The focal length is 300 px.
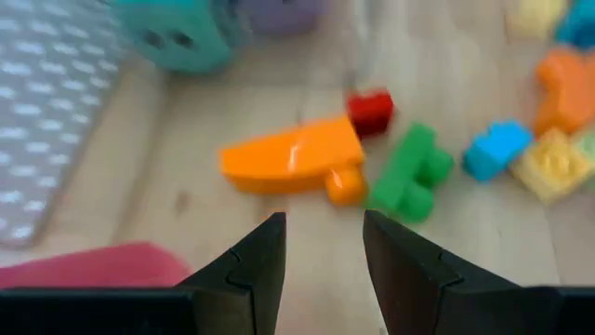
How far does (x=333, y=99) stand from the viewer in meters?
0.258

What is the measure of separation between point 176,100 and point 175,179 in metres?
0.080

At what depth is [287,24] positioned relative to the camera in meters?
0.286

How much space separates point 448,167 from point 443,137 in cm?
4.3

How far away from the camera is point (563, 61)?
0.220m

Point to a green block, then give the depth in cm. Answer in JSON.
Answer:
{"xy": [408, 172], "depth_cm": 19.0}

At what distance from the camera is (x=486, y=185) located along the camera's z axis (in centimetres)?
21.2

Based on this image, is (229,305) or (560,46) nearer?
(229,305)

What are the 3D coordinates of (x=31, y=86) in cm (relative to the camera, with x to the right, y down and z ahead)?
(-19.6, -6.2, 21.7)

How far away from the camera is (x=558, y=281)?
0.599 ft

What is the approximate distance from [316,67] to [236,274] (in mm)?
244

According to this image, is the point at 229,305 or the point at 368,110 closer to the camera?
the point at 229,305

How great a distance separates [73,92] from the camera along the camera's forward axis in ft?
0.821

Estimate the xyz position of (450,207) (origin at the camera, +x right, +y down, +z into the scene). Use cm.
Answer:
(10.4, 2.6, 20.8)

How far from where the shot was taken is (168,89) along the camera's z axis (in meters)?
0.280

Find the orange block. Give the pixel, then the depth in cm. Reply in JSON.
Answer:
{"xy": [293, 163], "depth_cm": 20.1}

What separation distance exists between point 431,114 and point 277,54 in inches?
5.93

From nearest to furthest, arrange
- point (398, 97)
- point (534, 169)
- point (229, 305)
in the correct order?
1. point (229, 305)
2. point (534, 169)
3. point (398, 97)

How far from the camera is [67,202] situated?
0.237 m

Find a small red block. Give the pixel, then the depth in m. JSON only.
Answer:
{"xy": [370, 110], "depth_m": 0.212}
